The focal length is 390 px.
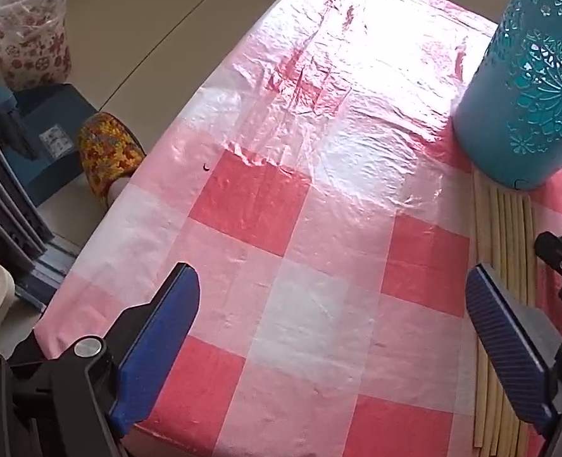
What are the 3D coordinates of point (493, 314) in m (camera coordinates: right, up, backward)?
(0.056, -0.025, -0.093)

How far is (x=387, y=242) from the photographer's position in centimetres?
22.3

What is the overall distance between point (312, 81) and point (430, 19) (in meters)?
0.200

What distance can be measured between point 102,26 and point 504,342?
1.144 metres

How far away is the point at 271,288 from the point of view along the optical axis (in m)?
0.196

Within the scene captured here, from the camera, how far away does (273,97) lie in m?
0.259

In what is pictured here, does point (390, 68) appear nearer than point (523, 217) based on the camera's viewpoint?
No

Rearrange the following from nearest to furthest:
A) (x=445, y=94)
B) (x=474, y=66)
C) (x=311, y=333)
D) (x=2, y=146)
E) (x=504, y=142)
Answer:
(x=311, y=333)
(x=504, y=142)
(x=445, y=94)
(x=474, y=66)
(x=2, y=146)

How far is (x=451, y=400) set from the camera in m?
0.180

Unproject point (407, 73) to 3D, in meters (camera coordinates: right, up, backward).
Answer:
(0.108, 0.132, -0.304)

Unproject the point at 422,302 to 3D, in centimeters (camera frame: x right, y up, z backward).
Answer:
(7.8, -4.4, -20.8)

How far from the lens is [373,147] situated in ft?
0.843

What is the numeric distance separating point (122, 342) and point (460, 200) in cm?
23.5

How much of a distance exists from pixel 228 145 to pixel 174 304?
0.468 feet

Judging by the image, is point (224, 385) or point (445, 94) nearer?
point (224, 385)

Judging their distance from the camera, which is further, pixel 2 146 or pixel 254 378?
pixel 2 146

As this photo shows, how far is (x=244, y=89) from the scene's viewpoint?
0.257 meters

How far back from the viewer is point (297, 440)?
6.31 inches

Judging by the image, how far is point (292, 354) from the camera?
18.1 centimetres

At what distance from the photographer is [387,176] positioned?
9.72 inches

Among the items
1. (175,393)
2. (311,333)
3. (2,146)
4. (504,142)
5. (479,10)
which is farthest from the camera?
(479,10)

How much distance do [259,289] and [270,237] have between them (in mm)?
31

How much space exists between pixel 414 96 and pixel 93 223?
581 mm
